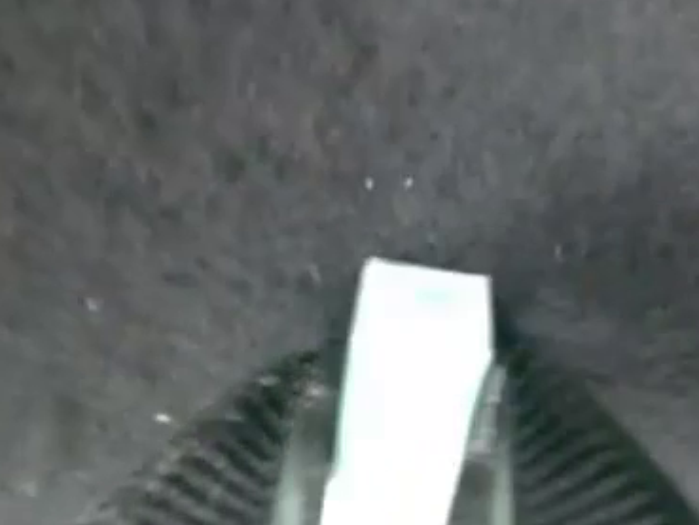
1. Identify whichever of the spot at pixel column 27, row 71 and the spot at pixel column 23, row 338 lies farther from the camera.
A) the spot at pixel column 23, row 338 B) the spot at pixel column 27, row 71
A
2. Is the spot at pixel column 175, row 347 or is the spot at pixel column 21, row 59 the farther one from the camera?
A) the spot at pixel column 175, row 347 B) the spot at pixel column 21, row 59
A
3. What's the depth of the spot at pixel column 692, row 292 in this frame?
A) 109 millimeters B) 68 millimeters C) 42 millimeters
A
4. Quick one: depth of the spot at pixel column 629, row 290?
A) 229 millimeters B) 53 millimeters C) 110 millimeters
C
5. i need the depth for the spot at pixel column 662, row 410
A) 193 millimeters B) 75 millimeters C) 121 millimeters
C
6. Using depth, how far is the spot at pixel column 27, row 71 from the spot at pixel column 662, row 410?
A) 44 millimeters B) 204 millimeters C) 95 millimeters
C
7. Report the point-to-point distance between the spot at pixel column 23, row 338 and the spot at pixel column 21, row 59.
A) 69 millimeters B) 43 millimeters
B
